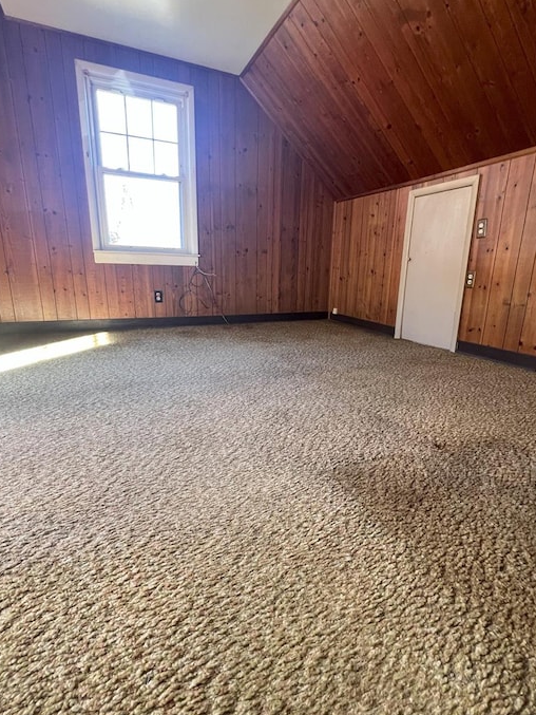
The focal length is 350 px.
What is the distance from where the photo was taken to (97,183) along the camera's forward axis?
3.45 metres

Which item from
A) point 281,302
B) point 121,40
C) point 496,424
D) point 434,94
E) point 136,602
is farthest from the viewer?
point 281,302

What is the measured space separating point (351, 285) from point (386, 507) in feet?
12.0

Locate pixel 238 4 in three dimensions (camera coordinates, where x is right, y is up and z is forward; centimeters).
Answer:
(-22, 273, 278)

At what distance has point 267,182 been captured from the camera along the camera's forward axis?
412 cm

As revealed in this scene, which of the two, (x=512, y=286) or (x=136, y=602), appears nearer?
(x=136, y=602)

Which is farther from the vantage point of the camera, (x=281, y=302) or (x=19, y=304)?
(x=281, y=302)

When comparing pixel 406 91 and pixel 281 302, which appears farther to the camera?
pixel 281 302

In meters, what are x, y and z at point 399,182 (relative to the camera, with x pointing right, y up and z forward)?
(1.35, 1.78, 3.61)

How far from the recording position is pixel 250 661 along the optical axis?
25.5 inches

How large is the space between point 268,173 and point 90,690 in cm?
442

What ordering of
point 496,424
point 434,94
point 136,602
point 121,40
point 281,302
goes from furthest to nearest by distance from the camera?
point 281,302 → point 121,40 → point 434,94 → point 496,424 → point 136,602

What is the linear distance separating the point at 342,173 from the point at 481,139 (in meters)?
1.59

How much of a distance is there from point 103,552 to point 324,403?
1230 mm

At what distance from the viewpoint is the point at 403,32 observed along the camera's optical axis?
2.36 metres

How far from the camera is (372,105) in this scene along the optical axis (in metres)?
3.03

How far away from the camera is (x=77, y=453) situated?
4.38ft

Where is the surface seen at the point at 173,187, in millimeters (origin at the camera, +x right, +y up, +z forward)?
(-999, 1799, 3789)

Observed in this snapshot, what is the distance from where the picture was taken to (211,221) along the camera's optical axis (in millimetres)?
3933

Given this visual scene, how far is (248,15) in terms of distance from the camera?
9.52 ft

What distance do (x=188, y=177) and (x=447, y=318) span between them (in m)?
2.98

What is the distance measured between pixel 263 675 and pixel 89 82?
439 centimetres

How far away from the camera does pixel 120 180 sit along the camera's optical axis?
11.7ft
